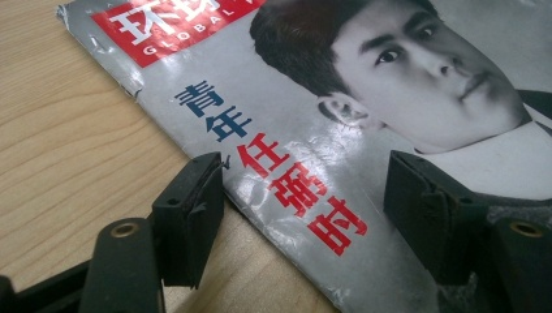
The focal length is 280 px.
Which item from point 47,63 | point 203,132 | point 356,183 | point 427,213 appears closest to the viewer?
point 427,213

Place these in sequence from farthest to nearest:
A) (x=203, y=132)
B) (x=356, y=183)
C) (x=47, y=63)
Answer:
(x=47, y=63)
(x=203, y=132)
(x=356, y=183)

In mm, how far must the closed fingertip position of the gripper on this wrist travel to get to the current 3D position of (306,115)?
24

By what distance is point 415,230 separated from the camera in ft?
0.255

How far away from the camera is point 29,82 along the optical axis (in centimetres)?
13.4

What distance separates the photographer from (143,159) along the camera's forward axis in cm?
11.6

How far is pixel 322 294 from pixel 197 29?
13.9cm

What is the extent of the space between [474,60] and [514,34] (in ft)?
0.136

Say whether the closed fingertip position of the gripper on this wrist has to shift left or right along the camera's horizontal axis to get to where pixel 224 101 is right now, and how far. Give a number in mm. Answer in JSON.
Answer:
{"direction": "left", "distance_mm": 31}

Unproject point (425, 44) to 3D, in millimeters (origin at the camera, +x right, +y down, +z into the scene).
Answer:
(75, -56, 142)

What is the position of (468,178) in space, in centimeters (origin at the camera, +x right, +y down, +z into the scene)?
(6.8, 0.8, 9.9)

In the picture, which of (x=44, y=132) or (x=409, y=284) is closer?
(x=409, y=284)

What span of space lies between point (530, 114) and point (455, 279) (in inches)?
4.20

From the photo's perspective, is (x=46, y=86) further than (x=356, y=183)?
Yes

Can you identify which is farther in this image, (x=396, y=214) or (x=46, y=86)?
(x=46, y=86)

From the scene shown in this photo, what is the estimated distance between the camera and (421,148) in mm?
105

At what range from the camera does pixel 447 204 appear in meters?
0.067

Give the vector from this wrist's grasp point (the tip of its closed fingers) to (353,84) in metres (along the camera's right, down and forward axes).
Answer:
(0.025, -0.040, 0.013)

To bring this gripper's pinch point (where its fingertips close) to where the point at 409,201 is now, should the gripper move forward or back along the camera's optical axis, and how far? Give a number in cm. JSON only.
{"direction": "back", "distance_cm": 3.3}

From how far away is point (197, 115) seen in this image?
0.408 feet

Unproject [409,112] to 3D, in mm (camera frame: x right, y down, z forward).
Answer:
(55, -18, 116)

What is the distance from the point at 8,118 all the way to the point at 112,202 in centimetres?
6.7

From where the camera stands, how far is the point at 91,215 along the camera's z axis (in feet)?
0.338

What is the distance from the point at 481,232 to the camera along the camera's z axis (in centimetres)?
6.2

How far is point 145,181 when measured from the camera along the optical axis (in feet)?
0.364
